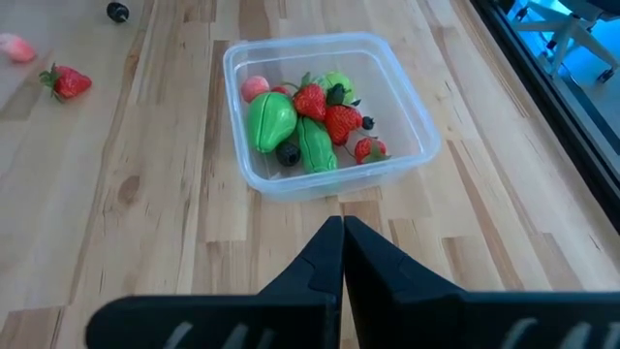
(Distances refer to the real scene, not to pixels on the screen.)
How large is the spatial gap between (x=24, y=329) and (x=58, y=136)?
18.3 cm

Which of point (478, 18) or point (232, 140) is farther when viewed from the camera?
point (478, 18)

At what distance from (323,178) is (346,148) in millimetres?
91

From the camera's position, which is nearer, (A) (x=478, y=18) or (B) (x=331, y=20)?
(B) (x=331, y=20)

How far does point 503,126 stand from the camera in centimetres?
38.1

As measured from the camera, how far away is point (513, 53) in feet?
1.480

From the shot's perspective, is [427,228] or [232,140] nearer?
[427,228]

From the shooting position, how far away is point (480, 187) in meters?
0.332

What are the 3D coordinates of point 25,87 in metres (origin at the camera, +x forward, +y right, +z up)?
(0.346, -0.322, 0.098)

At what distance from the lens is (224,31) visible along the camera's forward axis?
0.426 m

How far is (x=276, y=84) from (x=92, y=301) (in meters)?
0.259

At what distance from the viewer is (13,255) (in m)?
0.257

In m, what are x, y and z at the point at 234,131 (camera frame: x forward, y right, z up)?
(0.260, -0.067, 0.037)

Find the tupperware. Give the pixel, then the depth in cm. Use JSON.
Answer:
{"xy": [421, 116], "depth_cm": 28.2}

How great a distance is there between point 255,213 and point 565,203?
12.77 inches

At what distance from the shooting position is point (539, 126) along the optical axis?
0.386 metres

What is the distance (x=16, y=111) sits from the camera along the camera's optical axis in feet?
1.077

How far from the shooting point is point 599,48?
6.746 feet
